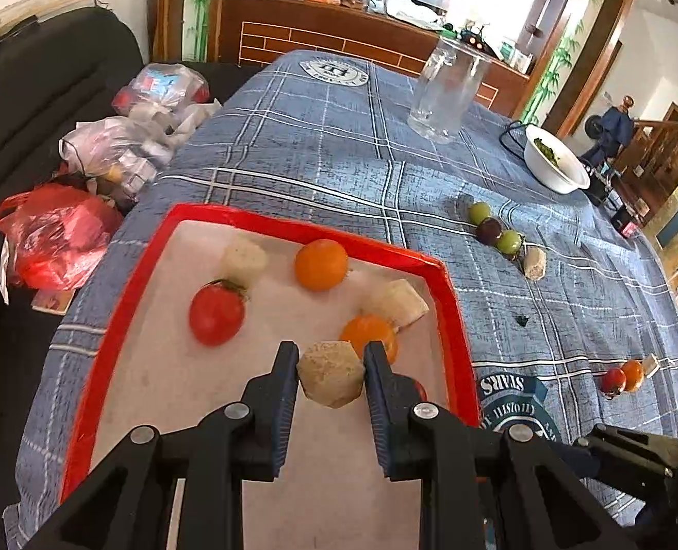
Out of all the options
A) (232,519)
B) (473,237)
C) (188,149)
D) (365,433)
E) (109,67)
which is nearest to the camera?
(232,519)

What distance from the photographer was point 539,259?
281 millimetres

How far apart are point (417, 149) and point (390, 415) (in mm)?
381

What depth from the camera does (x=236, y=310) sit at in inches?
6.47

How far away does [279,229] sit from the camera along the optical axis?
21.3 centimetres

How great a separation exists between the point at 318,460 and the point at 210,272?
0.434ft

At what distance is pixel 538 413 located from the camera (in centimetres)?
20.1

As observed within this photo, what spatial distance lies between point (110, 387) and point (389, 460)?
14.6 cm

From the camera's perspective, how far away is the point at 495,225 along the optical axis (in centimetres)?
29.0

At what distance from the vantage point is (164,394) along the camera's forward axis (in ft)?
0.470

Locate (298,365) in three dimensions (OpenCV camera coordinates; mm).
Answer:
(-15, 33, 113)

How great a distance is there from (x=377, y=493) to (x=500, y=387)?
0.125 m

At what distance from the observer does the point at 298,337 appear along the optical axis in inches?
7.46

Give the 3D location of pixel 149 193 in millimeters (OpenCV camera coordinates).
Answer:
(-155, -66, 221)

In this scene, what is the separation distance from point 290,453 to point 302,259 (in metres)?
0.116

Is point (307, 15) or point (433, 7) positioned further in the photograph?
point (433, 7)

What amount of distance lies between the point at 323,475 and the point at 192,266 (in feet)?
0.489

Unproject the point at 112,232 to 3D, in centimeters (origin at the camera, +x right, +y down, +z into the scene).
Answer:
(-42.2, -7.8, 48.1)

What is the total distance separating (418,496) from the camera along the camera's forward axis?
14.7 centimetres

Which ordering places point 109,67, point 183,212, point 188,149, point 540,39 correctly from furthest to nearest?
point 540,39
point 109,67
point 188,149
point 183,212

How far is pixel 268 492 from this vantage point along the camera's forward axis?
131mm

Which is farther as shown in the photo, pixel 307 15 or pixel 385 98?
pixel 307 15

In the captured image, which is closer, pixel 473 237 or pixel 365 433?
pixel 365 433
